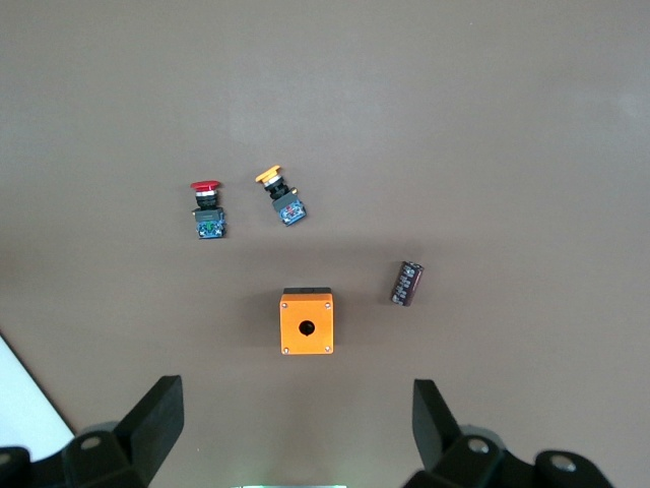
> What's the distance between the orange box @ (307, 322) and point (203, 471) (millimeters)? A rough figure will do. Leave out the unit.
337
> What's the distance between point (614, 445) and point (1, 178) (millimeters)? A rough figure will do. Leave out the unit.
1044
> What's the distance between point (306, 414) and point (76, 420) (millimeters)? A rough figure will do. Leave out the unit.
369
> What's the distance between point (236, 162) and point (345, 156) (millimeters)? A rough figure will do. Leave out the unit.
154
> what is distance of the orange box @ (307, 322) to the camera
Answer in millimeters. A rough figure will do. Leave out the unit.
549
